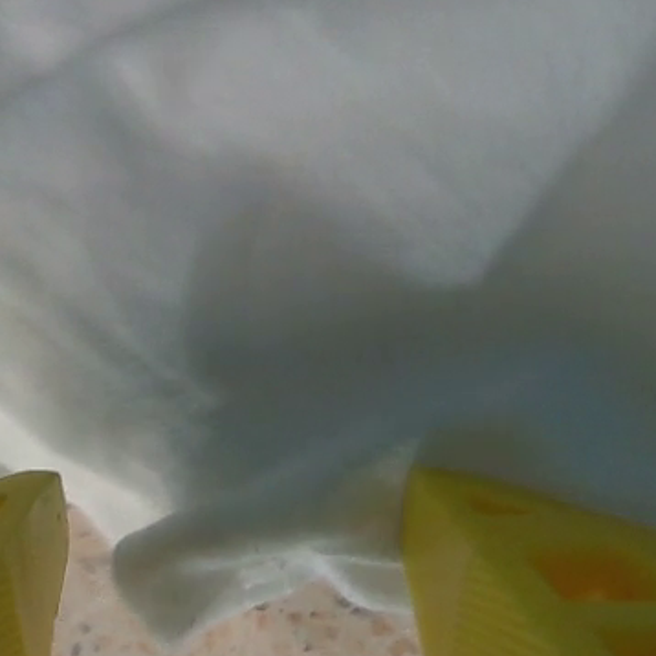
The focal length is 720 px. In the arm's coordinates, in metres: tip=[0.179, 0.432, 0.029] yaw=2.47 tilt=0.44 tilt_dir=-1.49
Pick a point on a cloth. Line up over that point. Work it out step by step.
Cloth: pixel (343, 151)
Where the gripper would land: (251, 476)
Offset right in the image ≈ 0.012 m
Offset up in the image ≈ 0.045 m
Image right, in the arm's axes = (cos(yaw), sin(yaw)) = (cos(2.47), sin(2.47)) = (-0.783, 0.622)
Image up, in the arm's axes = (-sin(yaw), cos(yaw)) = (-0.622, -0.783)
Move = offset right · image right + offset up · image up = 0.012 · (-0.783, 0.622) + 0.045 · (-0.622, -0.783) = (-0.037, -0.028) m
Target = tip + move = (0.179, 0.432) + (-0.037, -0.028) = (0.142, 0.404) m
Length of the move = √((-0.037)² + (-0.028)²) = 0.046 m
Lined up to begin with (within 0.02 m)? 0.046 ≥ 0.02, so no
